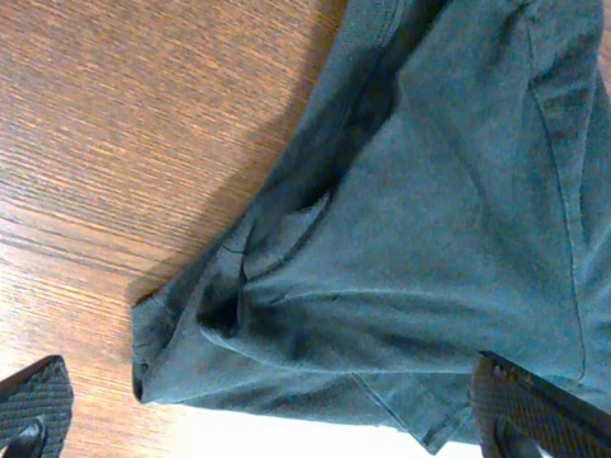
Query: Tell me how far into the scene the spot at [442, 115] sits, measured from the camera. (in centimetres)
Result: 18.3 centimetres
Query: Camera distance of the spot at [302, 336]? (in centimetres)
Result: 20.4 centimetres
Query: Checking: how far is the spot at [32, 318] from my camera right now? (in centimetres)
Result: 19.4 centimetres
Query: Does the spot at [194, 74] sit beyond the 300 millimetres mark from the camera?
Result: no
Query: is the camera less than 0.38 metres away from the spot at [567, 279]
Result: yes
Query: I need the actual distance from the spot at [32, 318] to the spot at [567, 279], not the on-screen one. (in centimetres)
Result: 27.3 centimetres
